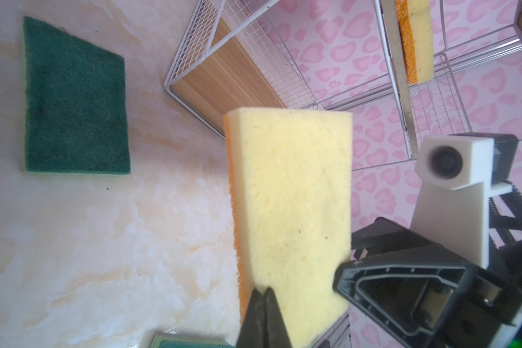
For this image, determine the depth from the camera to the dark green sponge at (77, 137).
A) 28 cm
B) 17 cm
B) 17 cm
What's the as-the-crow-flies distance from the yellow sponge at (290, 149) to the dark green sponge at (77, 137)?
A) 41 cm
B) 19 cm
B) 19 cm
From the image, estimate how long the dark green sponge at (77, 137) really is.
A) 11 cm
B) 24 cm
A) 11 cm
